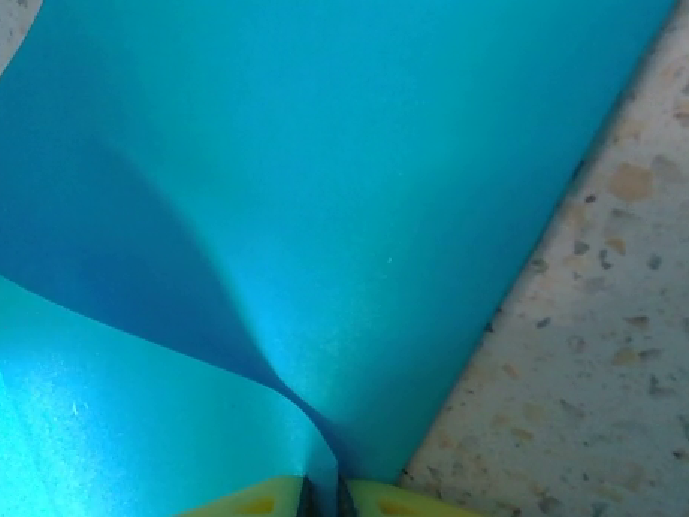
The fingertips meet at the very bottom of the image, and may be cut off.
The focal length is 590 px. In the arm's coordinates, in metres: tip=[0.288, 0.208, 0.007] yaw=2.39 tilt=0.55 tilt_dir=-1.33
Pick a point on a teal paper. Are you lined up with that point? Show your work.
Teal paper: pixel (260, 172)
Where the gripper would land: (330, 499)
Error right in the picture ≈ -0.010 m
Error up in the picture ≈ 0.052 m
Picture right, in the arm's axes = (cos(yaw), sin(yaw)) = (cos(2.39), sin(2.39)) = (-0.731, 0.683)
Picture up, in the arm's axes = (-sin(yaw), cos(yaw)) = (-0.683, -0.731)
Move = error right · picture right + error up · picture up = -0.010 · (-0.731, 0.683) + 0.052 · (-0.683, -0.731) = (-0.028, -0.045) m
New position = tip + move = (0.288, 0.208) + (-0.028, -0.045) = (0.260, 0.163) m
Length of the move = √((-0.028)² + (-0.045)²) = 0.053 m
Lined up (within 0.02 m)? 0.053 ≥ 0.02, so no
